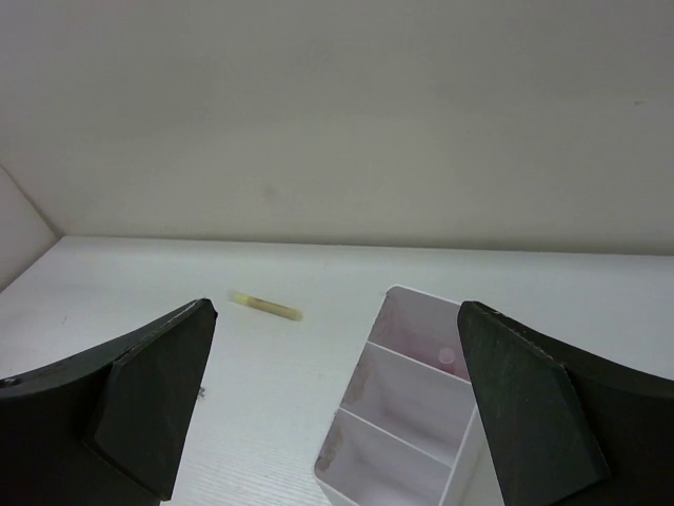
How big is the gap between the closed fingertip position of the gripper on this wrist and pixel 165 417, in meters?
0.064

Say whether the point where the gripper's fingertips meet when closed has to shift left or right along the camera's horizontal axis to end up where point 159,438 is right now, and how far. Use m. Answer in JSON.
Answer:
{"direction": "left", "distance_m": 0.045}

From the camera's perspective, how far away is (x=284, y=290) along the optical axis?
0.564m

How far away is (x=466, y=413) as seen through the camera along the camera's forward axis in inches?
12.21

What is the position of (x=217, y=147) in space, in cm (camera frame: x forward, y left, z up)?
(56.1, 15.7, 14.1)

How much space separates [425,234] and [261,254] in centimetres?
24.8

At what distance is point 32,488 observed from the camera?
0.066 m

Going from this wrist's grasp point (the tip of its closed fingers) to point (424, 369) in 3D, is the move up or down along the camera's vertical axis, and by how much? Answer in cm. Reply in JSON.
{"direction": "down", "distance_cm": 6.7}

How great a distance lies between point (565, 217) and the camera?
488 millimetres

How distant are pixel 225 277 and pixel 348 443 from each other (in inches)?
13.46

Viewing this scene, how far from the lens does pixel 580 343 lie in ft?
1.355

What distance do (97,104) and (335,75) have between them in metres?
0.349

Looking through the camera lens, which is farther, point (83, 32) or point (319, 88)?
point (83, 32)

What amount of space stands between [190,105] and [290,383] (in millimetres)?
364

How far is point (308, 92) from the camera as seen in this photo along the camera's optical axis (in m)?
0.471

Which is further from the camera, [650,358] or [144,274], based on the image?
[144,274]

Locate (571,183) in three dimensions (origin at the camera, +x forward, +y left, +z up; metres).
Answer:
(0.457, -0.265, 0.075)

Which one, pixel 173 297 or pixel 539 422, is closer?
pixel 539 422

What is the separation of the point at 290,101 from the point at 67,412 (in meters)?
0.461

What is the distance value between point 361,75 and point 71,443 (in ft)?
1.431

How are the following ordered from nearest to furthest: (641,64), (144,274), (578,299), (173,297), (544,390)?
(544,390) < (641,64) < (578,299) < (173,297) < (144,274)

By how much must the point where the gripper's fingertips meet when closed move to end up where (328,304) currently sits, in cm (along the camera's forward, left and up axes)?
(37.9, 0.7, -4.6)

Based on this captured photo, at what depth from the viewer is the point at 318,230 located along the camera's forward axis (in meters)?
0.614

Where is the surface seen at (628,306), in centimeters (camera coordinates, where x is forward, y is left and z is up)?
(43.3, -31.1, -5.8)

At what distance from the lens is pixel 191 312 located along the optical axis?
5.19 inches

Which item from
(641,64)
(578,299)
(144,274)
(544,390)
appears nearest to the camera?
(544,390)

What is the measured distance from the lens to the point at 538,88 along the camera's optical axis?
401 mm
